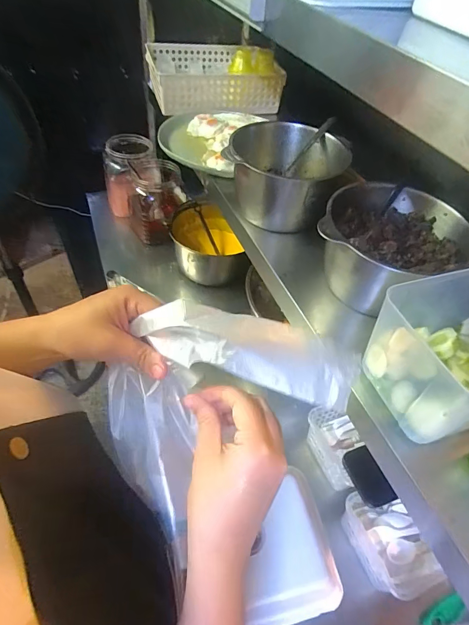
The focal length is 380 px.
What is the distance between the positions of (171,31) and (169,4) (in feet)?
0.34

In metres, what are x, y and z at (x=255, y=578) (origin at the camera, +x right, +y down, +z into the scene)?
(0.023, 0.296, 0.419)

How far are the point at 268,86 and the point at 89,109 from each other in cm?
53.3

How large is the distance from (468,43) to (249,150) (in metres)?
0.35

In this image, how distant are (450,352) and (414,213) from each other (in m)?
0.20

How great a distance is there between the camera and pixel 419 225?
48.9 cm

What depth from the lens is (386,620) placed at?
0.52 meters

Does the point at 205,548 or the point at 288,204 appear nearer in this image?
the point at 205,548

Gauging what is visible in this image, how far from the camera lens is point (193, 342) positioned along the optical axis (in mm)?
301

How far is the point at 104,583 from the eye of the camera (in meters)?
0.27

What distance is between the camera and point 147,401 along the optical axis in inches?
12.41

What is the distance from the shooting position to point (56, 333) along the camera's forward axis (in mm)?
318

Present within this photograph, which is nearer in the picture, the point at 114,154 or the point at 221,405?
the point at 221,405

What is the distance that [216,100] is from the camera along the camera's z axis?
31.51 inches

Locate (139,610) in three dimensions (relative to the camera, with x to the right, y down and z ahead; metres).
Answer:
(-0.070, 0.217, 0.275)

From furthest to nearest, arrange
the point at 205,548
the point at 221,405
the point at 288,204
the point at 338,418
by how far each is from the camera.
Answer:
the point at 338,418, the point at 288,204, the point at 221,405, the point at 205,548

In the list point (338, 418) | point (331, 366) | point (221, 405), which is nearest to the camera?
point (331, 366)

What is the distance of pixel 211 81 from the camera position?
2.487 feet

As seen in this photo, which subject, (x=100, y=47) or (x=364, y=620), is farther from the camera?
(x=100, y=47)

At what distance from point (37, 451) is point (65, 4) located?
99.6 cm

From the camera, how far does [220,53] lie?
2.962 feet

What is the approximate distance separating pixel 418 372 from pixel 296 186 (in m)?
0.28

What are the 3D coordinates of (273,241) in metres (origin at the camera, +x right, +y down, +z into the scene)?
(0.060, -0.110, 0.580)
